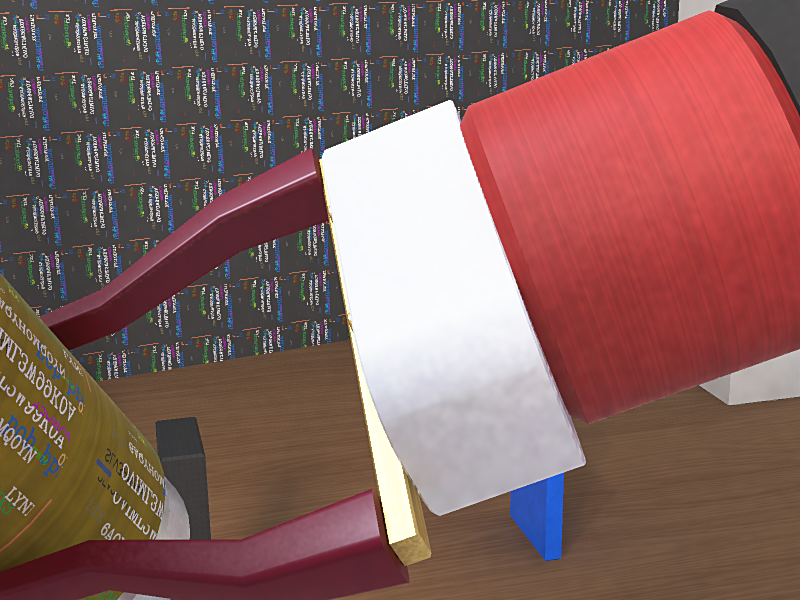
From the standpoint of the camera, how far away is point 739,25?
21.5 centimetres

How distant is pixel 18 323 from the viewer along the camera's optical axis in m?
0.228

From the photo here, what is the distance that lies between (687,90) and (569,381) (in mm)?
58

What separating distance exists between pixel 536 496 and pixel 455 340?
7.124 feet

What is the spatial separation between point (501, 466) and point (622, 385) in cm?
2.8

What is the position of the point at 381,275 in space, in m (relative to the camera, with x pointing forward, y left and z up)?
(0.216, 0.004, 0.005)

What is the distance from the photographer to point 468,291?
0.671 feet

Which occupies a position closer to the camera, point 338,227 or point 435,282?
point 435,282

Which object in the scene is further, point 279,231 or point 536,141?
point 279,231

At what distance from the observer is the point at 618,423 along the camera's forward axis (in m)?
2.993

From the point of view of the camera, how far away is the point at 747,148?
0.198 meters

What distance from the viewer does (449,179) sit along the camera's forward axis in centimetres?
22.8

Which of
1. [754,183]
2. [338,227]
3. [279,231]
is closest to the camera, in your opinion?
[754,183]

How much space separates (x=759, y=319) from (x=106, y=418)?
14.3cm

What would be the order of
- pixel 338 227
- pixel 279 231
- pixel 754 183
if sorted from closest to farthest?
pixel 754 183 < pixel 338 227 < pixel 279 231

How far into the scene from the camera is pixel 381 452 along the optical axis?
213 mm

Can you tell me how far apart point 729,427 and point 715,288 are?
2.895 meters

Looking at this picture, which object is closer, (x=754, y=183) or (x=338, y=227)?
(x=754, y=183)

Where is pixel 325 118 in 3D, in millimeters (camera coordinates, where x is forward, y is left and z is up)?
(3462, 232, 566)

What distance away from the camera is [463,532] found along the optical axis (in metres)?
2.427

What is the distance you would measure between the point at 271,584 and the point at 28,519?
0.060 metres

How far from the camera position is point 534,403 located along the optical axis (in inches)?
7.88

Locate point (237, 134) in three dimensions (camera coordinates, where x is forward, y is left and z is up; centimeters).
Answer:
(335.1, 49.0, 49.9)
